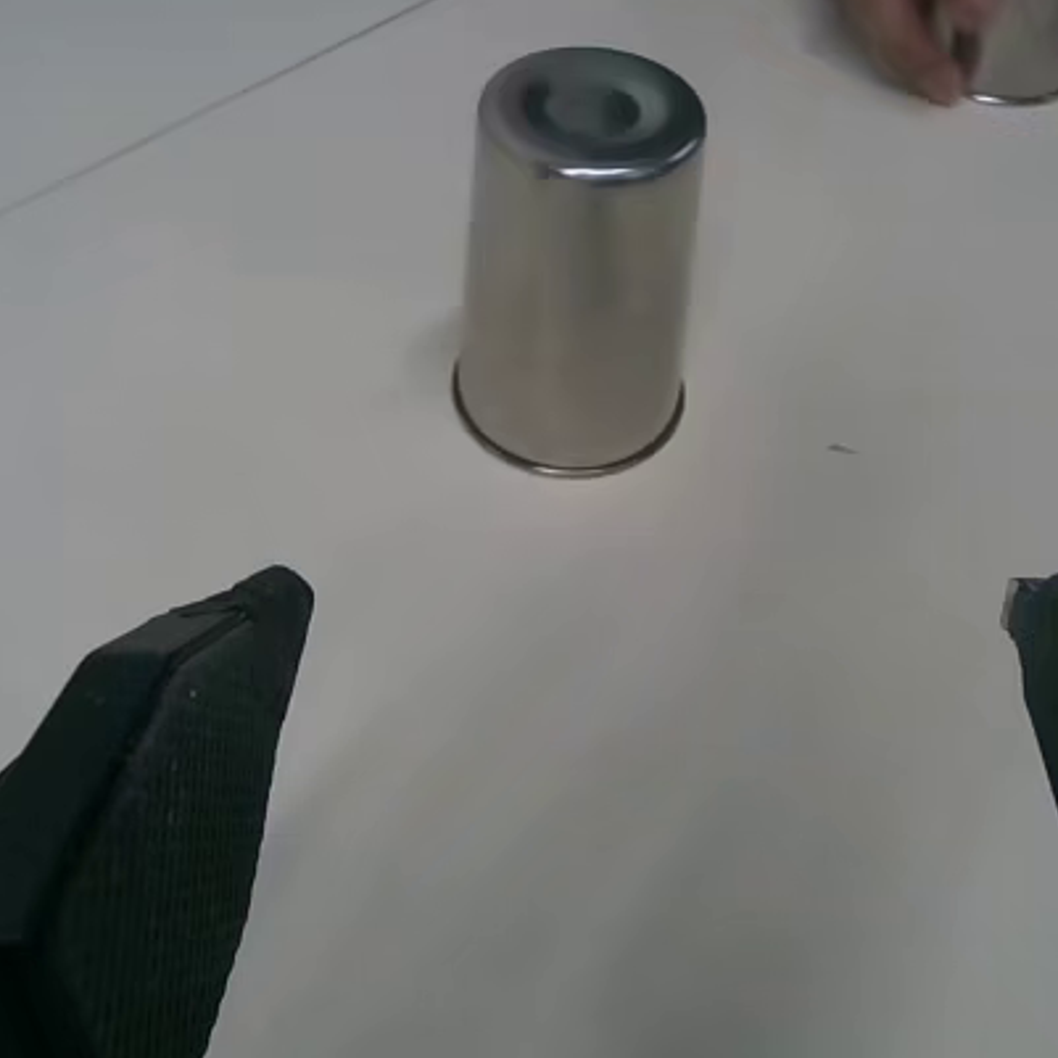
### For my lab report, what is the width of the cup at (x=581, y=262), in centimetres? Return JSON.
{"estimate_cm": 5.1}

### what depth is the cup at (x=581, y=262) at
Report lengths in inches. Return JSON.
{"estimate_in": 8.6}

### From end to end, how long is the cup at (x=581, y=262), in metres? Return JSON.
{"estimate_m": 0.097}

